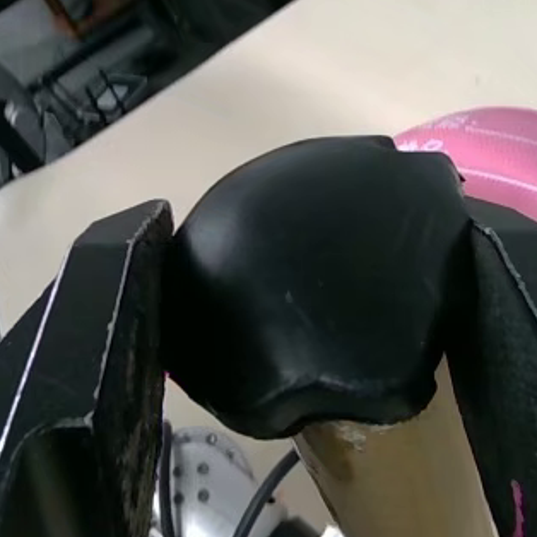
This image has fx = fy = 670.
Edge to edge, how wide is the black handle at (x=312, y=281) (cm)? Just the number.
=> 3.8
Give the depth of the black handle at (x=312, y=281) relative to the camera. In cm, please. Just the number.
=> 7.6
